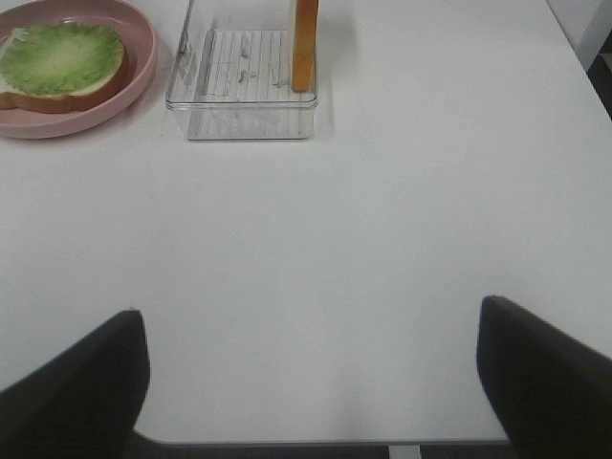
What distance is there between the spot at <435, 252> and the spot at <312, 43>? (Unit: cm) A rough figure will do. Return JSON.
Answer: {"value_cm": 22}
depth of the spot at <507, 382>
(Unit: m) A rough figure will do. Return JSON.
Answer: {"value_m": 0.11}
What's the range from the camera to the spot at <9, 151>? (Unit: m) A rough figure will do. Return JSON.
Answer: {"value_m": 0.45}
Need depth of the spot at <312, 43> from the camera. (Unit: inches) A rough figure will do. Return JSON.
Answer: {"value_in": 17}
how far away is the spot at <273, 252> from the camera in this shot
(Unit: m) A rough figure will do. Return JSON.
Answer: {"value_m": 0.38}
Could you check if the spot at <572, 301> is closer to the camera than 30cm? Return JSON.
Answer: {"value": false}
